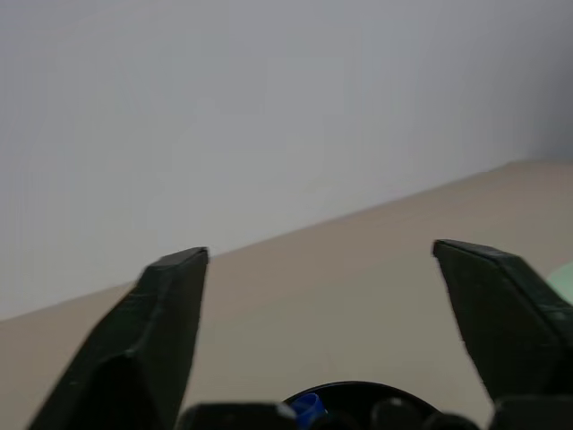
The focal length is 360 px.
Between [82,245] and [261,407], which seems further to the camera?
[82,245]

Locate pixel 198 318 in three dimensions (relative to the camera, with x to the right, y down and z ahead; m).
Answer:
(-0.023, 0.026, 0.091)

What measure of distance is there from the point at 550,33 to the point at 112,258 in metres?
1.054

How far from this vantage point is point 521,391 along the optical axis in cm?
6.7

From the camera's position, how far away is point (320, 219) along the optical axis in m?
0.621

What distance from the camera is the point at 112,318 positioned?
2.49 inches

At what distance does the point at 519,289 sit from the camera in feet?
0.221

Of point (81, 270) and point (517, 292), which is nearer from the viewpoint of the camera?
point (517, 292)

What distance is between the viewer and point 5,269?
0.502 metres

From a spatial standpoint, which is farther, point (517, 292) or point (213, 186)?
point (213, 186)

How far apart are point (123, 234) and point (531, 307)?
0.558 m

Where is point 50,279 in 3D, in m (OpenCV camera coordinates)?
(-0.355, 0.096, 0.526)

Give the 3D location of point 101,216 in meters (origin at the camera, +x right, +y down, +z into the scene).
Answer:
(-0.274, -0.001, 0.520)

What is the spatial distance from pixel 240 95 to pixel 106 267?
0.336 metres

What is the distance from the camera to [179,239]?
56.6cm

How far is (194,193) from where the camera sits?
1.804 feet

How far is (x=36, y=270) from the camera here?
51.6cm

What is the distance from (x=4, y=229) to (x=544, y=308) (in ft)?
2.008

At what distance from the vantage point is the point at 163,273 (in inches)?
2.97

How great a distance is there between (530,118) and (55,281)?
104.1 cm

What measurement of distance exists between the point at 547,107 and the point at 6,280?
1152 mm
